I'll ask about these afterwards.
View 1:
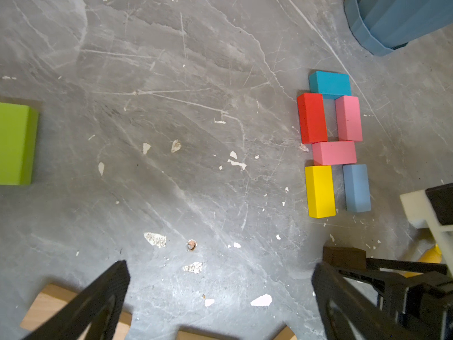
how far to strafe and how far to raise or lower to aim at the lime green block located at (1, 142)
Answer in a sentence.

To center the lime green block located at (1, 142) on the tool axis, the gripper moves 16.6 cm to the left and 3.6 cm up.

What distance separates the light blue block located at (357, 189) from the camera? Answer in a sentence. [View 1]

From the lens, the light blue block located at (357, 189) is about 26.0 cm away.

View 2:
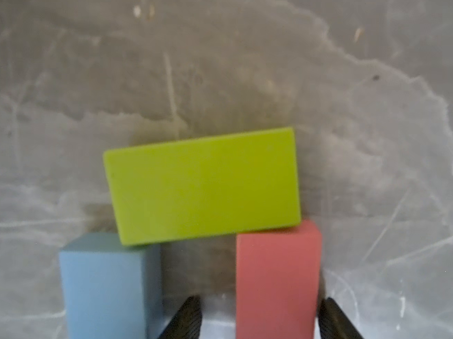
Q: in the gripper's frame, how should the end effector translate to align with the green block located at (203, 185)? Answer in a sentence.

In its own frame, the gripper should go toward the green block located at (203, 185) by 1.7 cm to the left and 5.3 cm up.

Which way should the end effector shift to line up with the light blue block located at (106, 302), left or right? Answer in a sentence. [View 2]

To center on the light blue block located at (106, 302), the arm must translate left.

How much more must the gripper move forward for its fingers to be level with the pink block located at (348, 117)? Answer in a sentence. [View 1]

The forward offset of the pink block located at (348, 117) from the gripper's fingertips along the tool axis is 20.3 cm.

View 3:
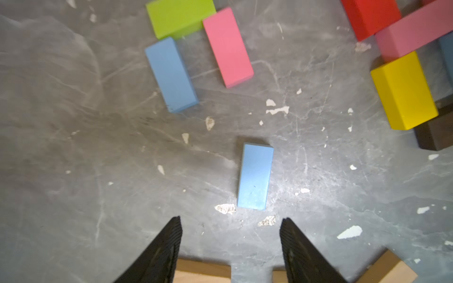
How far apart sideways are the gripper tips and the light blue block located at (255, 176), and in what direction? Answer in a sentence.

The arm's lateral step to align the jaws with the light blue block located at (255, 176) is 2.7 cm to the right.

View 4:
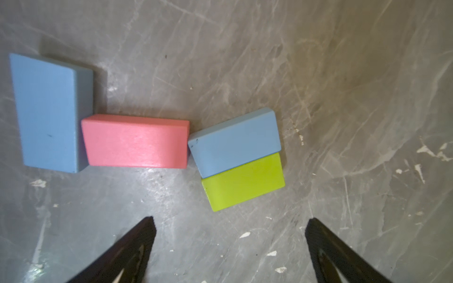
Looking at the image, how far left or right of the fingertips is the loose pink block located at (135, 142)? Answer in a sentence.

For the fingers to line up with the loose pink block located at (135, 142), the hand should shift 5.9 cm to the left.

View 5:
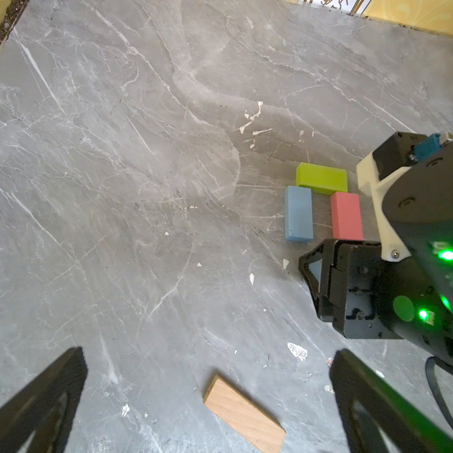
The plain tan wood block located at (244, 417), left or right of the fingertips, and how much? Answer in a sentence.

The sideways correction needed to align the end effector with the plain tan wood block located at (244, 417) is 3.7 cm to the right.

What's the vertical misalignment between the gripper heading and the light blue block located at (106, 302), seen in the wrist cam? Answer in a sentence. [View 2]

In the end effector's frame, the light blue block located at (106, 302)'s up/down displacement from the approach line is 1.6 cm up.

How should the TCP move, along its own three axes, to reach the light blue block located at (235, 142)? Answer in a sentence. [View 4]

Reaching the light blue block located at (235, 142) means the fingers travel 0.5 cm to the right, 3.6 cm up and 3.3 cm forward.

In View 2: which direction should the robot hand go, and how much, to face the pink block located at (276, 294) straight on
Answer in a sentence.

In its own frame, the gripper should go toward the pink block located at (276, 294) by 0.7 cm to the right and 1.8 cm up.

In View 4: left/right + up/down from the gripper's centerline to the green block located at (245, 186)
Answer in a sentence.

Aligning the claw with the green block located at (245, 186) in the end effector's frame takes 1.4 cm to the right and 0.2 cm up.

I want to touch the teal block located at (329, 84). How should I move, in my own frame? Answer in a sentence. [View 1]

The fingertips will meet the teal block located at (329, 84) after a gripper-frame move of 15.4 cm to the right, 6.2 cm up and 21.6 cm forward.

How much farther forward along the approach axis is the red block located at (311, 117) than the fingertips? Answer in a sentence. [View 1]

Only counting the approach direction, the red block located at (311, 117) is forward of the fingertip plane by 18.3 cm.

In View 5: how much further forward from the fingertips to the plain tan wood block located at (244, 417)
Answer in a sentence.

Only counting the approach direction, the plain tan wood block located at (244, 417) is forward of the fingertip plane by 6.6 cm.

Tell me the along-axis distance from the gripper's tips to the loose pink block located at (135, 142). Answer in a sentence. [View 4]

For the fingertips to be even with the loose pink block located at (135, 142), the arm must advance 2.6 cm.

